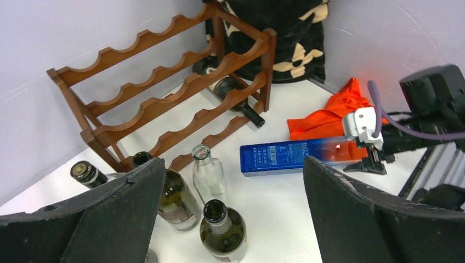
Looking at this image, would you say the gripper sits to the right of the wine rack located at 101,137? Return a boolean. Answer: true
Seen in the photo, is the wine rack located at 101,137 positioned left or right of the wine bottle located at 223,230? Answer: left
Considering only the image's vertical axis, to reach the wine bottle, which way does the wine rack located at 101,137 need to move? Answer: down
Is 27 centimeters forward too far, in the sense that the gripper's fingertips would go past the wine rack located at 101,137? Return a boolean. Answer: true
